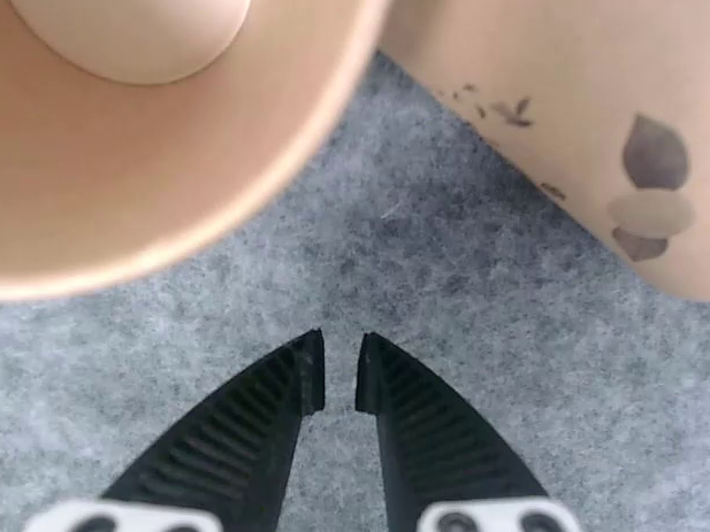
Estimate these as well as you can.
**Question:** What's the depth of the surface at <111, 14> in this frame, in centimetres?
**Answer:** Around 11.8 centimetres.

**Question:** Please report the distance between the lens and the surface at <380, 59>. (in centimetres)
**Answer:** Around 12.5 centimetres.

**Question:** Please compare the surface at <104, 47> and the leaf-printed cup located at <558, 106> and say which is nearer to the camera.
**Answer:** The leaf-printed cup located at <558, 106>.

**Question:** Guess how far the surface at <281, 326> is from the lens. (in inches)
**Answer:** Around 5.4 inches.

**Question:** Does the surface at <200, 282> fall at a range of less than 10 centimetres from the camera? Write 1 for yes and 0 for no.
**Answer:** 0

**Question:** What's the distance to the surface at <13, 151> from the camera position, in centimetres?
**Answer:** Around 7.9 centimetres.

